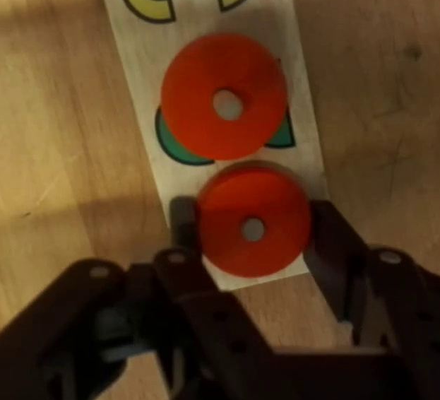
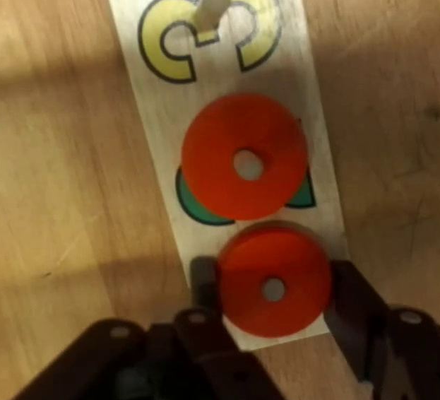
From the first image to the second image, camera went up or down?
up

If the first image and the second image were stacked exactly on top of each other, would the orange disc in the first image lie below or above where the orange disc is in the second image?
above

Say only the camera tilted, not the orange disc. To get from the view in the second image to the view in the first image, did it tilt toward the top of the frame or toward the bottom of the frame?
toward the bottom of the frame

